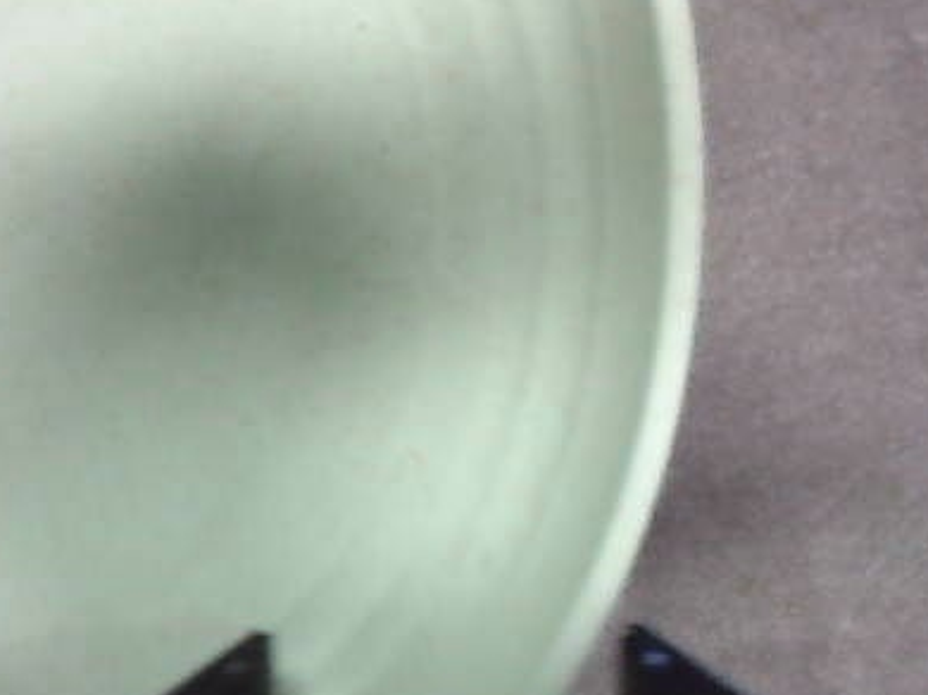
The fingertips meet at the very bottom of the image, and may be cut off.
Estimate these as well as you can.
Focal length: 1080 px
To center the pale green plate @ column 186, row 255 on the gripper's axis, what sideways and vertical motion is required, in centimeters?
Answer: left by 4.0 cm, then up by 4.1 cm
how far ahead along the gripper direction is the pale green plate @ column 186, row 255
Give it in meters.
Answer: 0.051 m
